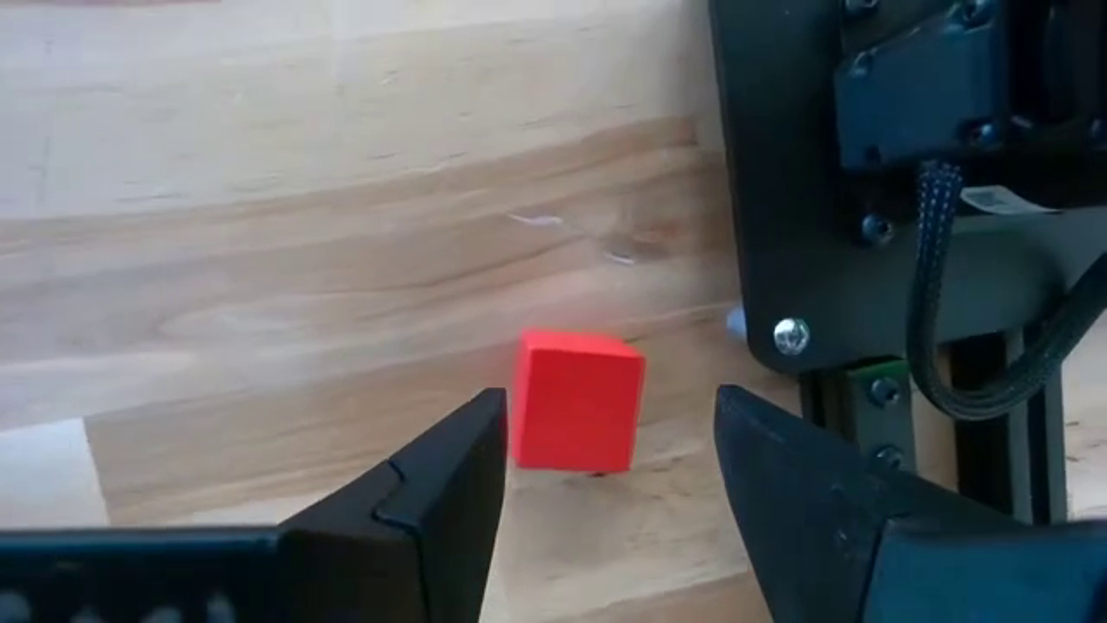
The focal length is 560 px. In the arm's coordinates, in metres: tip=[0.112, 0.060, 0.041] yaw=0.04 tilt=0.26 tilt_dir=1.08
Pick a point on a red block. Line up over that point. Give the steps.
Red block: pixel (582, 371)
Spot straight below the gripper: (584, 367)
Offset right in the picture ≈ -0.001 m
Offset up in the picture ≈ -0.001 m
Picture right, in the arm's axes = (cos(yaw), sin(yaw)) = (cos(0.04), sin(0.04)) = (0.999, 0.040)
Picture up, in the arm's axes = (-sin(yaw), cos(yaw)) = (-0.040, 0.999)
Move = offset right × picture right + offset up × picture up = -0.001 × (0.999, 0.040) + (-0.001) × (-0.040, 0.999) = (-0.001, -0.001) m
Goal = tip + move = (0.112, 0.060) + (-0.001, -0.001) = (0.111, 0.059) m
Length of the move = √((-0.001)² + (-0.001)²) = 0.001 m
Lined up already (within 0.02 m)? 0.001 < 0.02, so yes
